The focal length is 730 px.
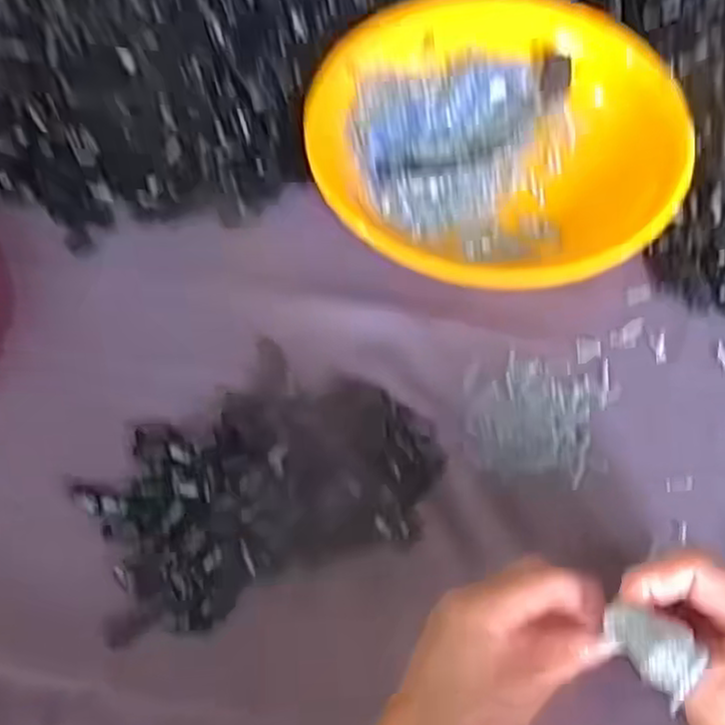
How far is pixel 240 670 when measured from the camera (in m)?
0.365

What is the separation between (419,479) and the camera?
40.9 centimetres

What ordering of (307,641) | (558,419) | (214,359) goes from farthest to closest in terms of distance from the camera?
(214,359) → (558,419) → (307,641)

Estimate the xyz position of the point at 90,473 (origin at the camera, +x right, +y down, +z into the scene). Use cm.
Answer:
(-15.1, 6.7, 42.8)

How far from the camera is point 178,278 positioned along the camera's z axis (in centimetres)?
50.6

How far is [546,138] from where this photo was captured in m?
0.537

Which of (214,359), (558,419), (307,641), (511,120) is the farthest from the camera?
(511,120)

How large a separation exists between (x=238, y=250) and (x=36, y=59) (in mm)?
204

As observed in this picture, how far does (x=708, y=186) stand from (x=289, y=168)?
11.03 inches

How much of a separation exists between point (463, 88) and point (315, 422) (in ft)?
0.899

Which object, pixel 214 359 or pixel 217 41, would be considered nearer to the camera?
pixel 214 359

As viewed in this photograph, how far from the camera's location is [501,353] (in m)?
0.452

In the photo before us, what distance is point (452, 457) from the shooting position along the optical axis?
0.416m

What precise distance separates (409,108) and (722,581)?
1.277 ft

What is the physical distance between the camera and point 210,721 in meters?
0.358

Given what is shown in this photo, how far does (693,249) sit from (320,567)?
0.317 m

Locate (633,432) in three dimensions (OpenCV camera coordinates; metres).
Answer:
(0.163, 0.043, 0.418)

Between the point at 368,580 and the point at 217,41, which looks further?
the point at 217,41

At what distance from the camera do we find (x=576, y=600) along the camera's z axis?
1.015 ft

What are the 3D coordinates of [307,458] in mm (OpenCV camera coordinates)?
(-29, 57, 413)

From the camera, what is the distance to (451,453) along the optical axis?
41.8 centimetres

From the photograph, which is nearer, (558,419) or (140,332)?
(558,419)

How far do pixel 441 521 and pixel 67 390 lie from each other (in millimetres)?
239
